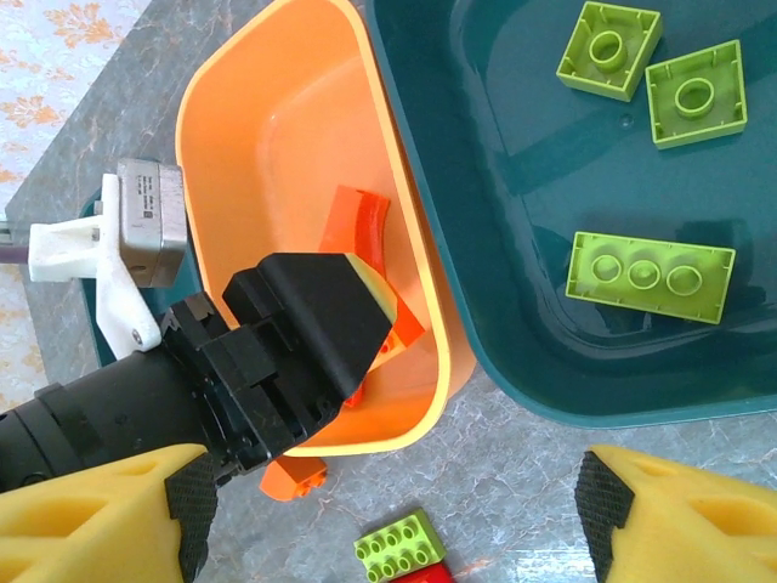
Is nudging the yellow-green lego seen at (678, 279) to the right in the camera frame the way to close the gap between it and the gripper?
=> No.
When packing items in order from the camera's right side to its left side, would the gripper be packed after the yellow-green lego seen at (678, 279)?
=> Yes.
